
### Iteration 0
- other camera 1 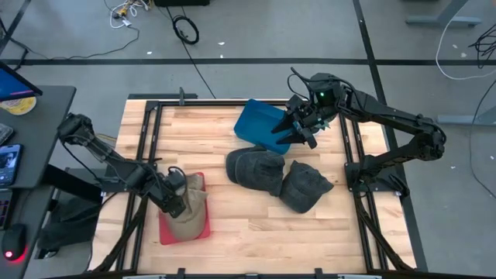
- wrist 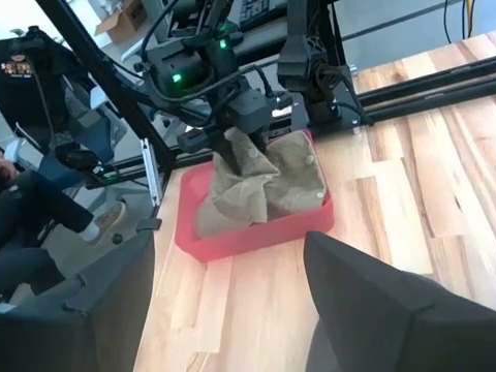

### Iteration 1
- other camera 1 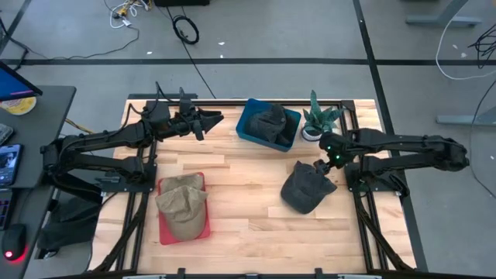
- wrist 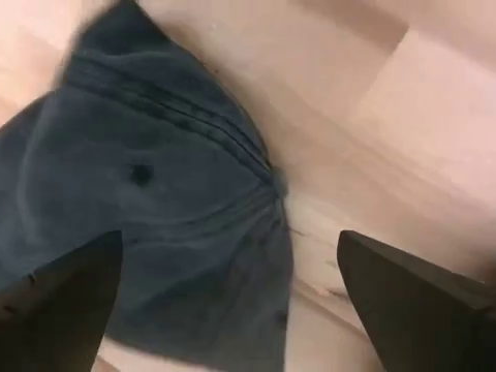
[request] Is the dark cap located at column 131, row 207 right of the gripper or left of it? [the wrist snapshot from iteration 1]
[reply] I'd say left.
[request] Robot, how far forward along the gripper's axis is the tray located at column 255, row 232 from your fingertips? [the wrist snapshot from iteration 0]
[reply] Approximately 36cm.
